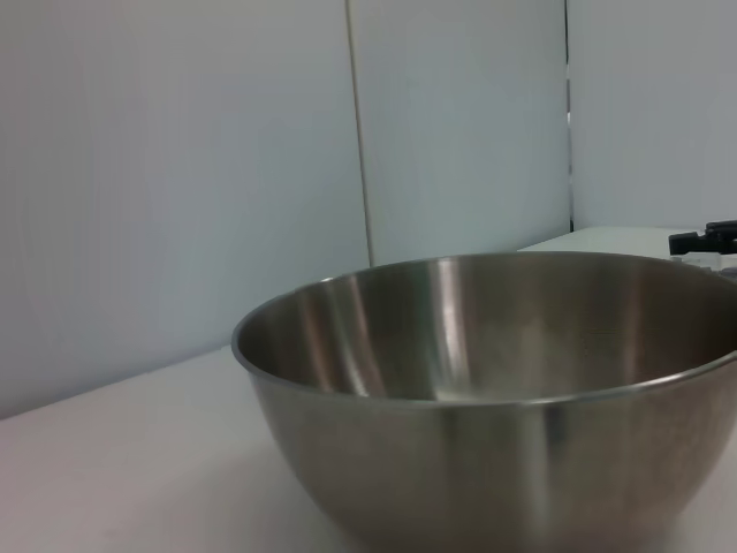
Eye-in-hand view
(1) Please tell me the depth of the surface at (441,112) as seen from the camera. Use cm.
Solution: 74.8 cm.
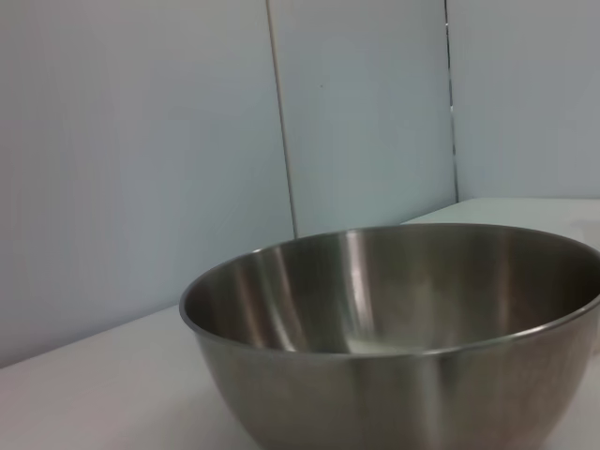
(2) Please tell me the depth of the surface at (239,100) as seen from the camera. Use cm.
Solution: 63.1 cm.
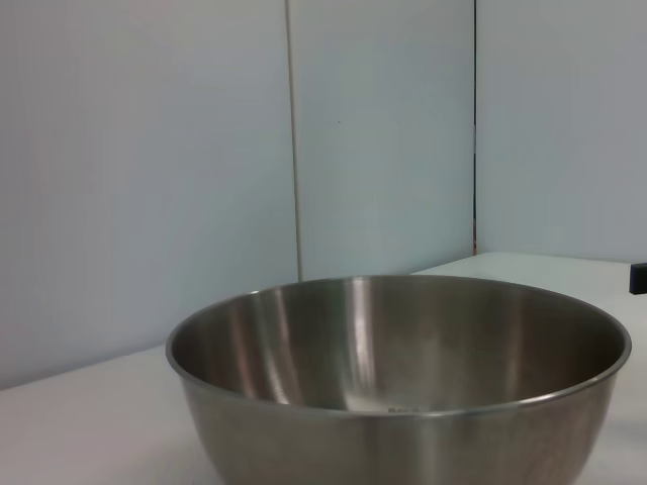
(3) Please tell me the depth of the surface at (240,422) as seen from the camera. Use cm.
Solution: 23.1 cm.
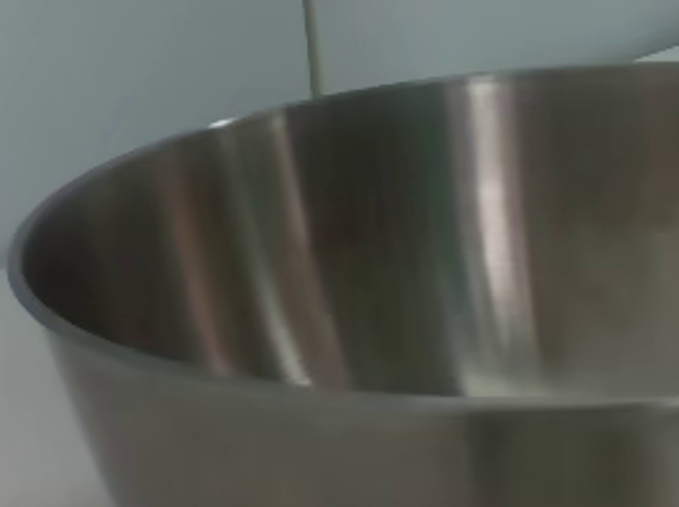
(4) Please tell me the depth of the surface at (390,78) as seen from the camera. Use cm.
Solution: 73.6 cm.
